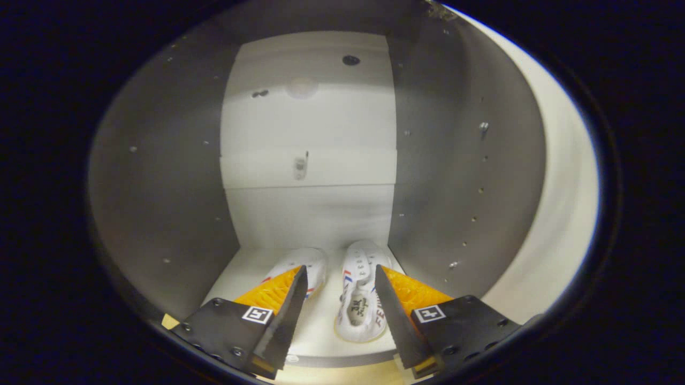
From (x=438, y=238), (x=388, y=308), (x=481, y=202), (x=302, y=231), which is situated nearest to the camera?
(x=388, y=308)

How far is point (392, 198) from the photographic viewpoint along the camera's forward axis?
345 mm

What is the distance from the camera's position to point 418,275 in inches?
9.86

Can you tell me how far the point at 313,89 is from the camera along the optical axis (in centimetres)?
25.6

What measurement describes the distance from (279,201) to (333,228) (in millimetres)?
125

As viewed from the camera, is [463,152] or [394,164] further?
[394,164]

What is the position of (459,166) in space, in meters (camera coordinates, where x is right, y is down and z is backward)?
(0.124, -0.042, -0.162)

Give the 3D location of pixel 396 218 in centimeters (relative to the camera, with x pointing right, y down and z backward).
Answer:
(9.8, 4.3, -33.4)

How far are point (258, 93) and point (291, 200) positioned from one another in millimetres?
252

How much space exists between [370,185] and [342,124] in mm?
141

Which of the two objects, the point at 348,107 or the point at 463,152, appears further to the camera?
the point at 348,107

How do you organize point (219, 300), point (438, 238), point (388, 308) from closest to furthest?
point (219, 300), point (388, 308), point (438, 238)

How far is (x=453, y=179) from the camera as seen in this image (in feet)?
0.58

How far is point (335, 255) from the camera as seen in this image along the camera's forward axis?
33.4 centimetres

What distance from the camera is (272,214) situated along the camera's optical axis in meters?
0.33

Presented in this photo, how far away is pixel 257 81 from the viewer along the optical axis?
0.751 ft

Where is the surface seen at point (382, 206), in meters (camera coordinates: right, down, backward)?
(0.071, 0.015, -0.348)

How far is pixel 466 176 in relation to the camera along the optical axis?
0.15 m

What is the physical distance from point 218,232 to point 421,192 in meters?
0.37

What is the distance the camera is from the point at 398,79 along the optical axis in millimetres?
245

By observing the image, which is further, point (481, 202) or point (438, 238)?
point (438, 238)

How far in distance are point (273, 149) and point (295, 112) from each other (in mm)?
88

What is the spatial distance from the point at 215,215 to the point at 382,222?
335 millimetres
